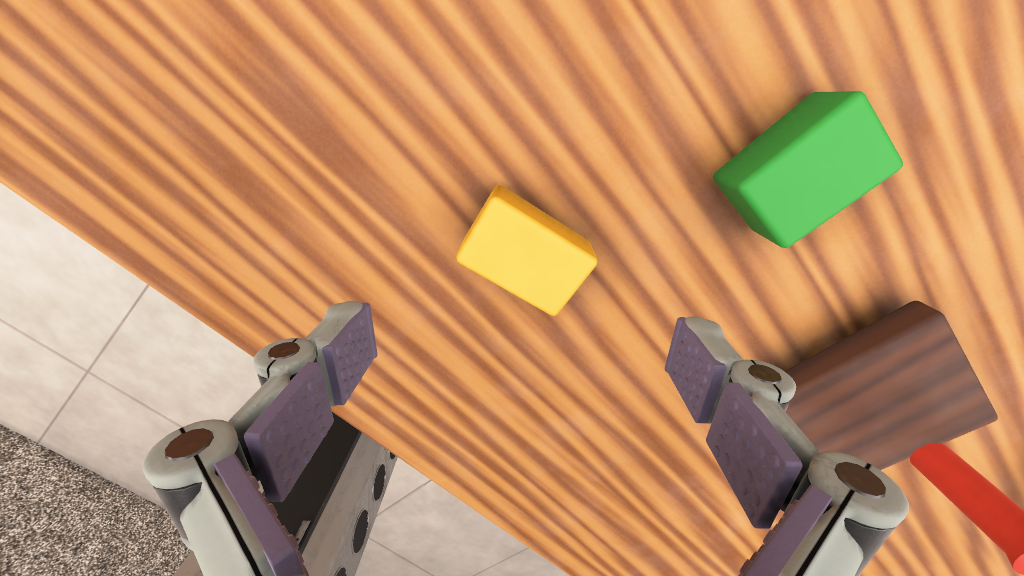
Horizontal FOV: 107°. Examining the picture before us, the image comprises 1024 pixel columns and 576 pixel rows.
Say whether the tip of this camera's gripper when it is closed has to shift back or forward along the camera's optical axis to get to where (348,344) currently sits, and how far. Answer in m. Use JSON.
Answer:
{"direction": "back", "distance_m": 0.021}

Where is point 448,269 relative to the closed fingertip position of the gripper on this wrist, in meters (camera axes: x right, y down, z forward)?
(-0.049, -0.030, 0.137)

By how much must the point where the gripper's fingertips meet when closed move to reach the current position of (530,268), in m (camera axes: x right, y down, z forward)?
(0.008, -0.029, 0.093)

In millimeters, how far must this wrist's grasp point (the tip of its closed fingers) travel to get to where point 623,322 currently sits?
172

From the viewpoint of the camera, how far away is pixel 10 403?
147.0cm

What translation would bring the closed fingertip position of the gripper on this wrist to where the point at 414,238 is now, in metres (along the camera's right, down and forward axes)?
(-0.071, -0.051, 0.128)

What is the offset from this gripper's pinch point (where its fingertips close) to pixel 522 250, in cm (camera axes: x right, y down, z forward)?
(0.3, -3.9, 8.8)

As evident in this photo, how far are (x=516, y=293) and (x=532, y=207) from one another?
55mm

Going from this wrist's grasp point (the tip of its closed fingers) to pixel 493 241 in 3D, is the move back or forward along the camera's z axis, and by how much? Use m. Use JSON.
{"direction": "forward", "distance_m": 0.086}

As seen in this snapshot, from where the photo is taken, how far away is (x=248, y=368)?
1.352m

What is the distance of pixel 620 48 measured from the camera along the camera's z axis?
21.3 centimetres

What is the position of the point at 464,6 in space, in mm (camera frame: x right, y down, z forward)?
(-26, -151, 207)

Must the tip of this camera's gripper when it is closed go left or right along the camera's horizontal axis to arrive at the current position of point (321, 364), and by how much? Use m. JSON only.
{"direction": "left", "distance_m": 0.059}

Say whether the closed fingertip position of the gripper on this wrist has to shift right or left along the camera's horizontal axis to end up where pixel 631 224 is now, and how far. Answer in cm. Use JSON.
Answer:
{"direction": "right", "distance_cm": 7.6}

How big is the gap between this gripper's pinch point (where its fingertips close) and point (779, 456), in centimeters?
8.1

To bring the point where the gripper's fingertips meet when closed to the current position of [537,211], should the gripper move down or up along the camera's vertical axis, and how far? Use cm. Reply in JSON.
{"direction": "up", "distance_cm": 6.5}

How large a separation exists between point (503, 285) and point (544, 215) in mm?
52

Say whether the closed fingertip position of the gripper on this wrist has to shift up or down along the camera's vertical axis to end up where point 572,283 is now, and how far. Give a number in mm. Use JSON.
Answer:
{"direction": "up", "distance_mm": 20}

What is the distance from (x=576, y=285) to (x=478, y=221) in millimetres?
71

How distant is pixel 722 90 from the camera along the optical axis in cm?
22.0
